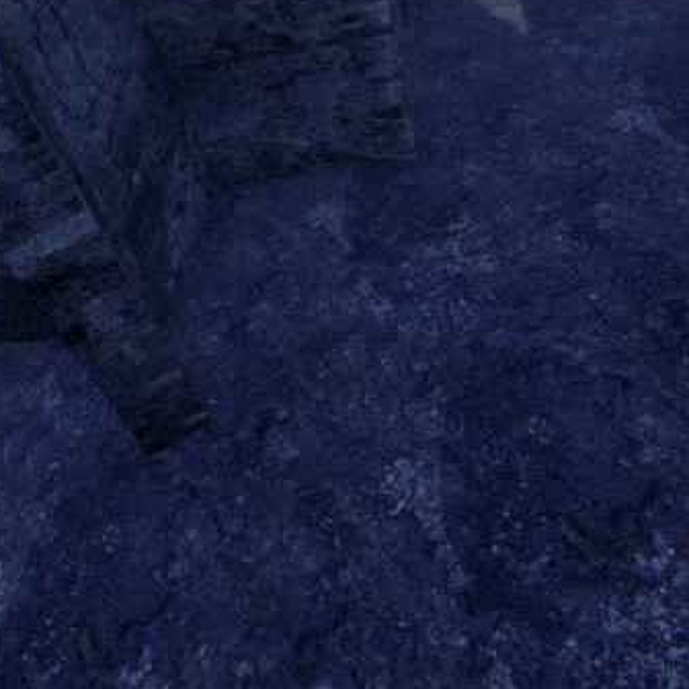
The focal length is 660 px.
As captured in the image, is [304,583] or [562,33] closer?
[304,583]

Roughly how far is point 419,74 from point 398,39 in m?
2.08

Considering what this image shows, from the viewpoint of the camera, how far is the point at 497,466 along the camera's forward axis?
5.06 metres

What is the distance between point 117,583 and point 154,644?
0.56 m

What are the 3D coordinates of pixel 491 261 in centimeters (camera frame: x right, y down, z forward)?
(130, -81, 630)

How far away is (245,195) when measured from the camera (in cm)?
781

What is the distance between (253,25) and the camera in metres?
6.32

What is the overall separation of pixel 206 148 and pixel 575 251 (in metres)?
4.23

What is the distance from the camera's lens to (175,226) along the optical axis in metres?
6.87

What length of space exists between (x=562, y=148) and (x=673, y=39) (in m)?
2.34

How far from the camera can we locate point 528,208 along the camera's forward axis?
6656 millimetres

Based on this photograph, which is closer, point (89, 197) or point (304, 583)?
point (304, 583)

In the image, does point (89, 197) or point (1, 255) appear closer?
point (89, 197)

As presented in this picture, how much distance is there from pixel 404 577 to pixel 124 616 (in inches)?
78.2

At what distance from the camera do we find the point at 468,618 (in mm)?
4488

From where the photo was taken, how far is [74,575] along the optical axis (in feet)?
16.7

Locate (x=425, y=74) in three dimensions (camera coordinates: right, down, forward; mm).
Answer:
(1080, -3682, 8719)

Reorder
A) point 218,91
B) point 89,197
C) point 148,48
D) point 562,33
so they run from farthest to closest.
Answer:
point 562,33, point 218,91, point 148,48, point 89,197

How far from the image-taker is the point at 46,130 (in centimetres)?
471

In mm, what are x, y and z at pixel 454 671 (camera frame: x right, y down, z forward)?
(572, 1827, 4327)

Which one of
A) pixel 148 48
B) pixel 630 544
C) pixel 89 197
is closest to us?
pixel 630 544

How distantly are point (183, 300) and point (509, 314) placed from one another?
3218mm

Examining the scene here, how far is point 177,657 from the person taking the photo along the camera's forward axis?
4614 mm
